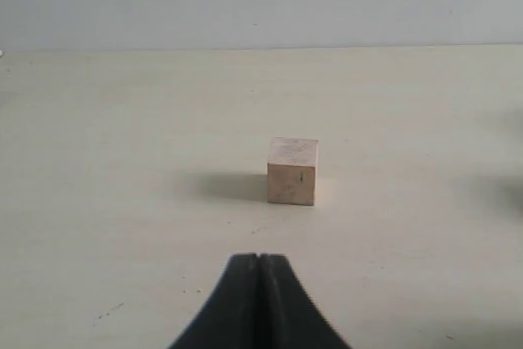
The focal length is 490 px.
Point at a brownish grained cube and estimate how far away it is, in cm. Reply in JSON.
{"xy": [293, 156], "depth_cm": 38.3}
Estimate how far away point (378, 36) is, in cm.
65.3
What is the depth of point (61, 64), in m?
0.63
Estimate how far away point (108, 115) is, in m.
0.52
